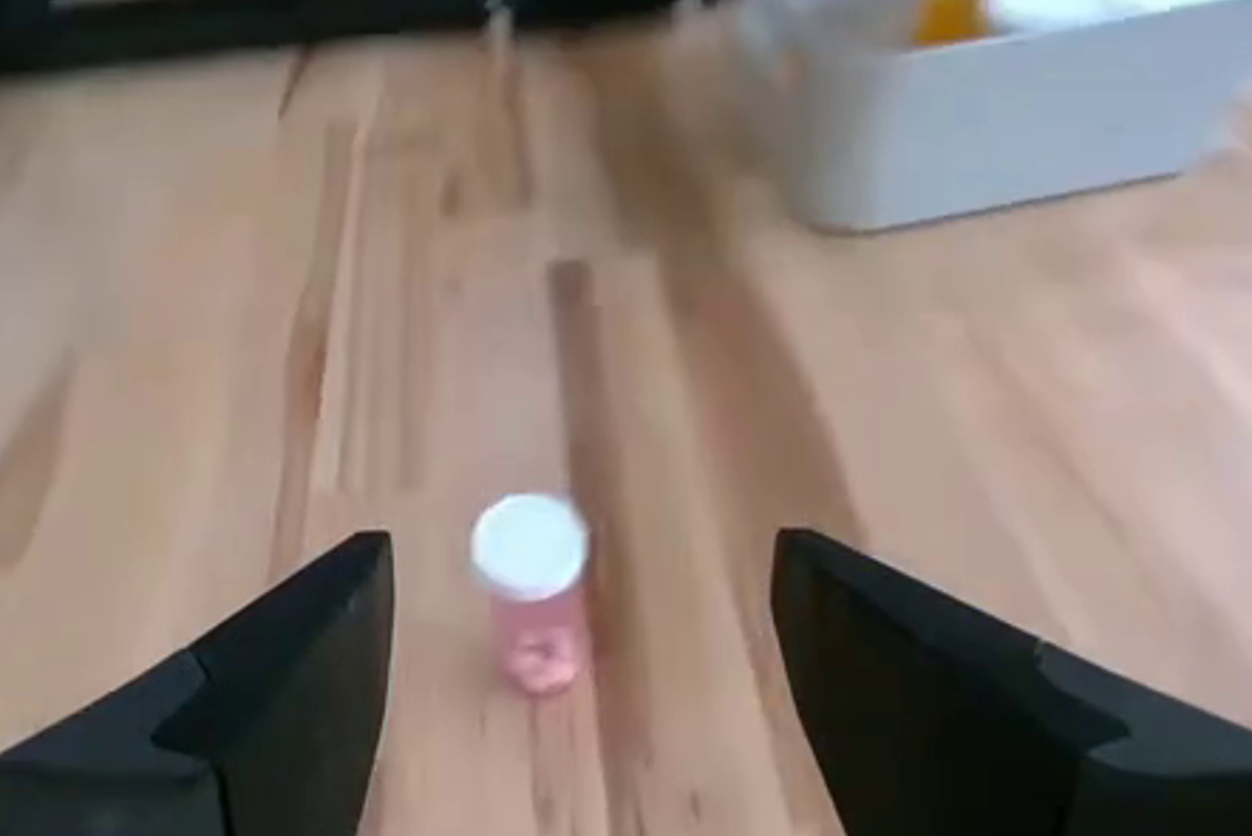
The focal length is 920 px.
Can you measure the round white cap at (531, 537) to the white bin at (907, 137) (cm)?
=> 22.5 cm
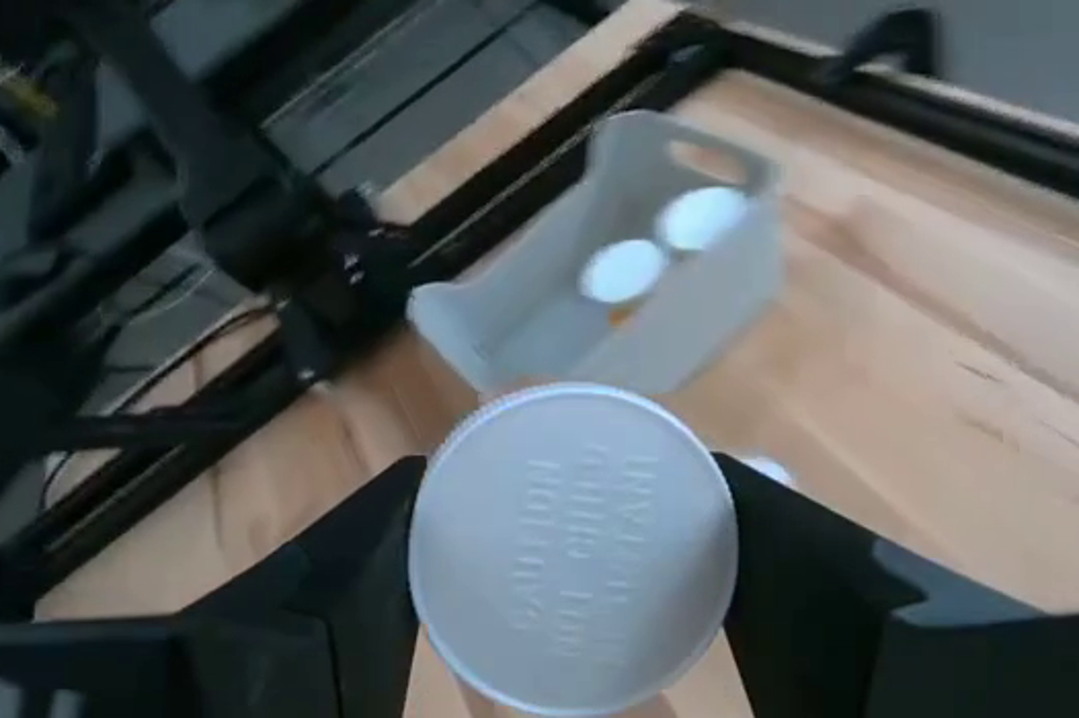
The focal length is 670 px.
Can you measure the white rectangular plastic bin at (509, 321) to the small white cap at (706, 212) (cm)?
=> 14.8 cm
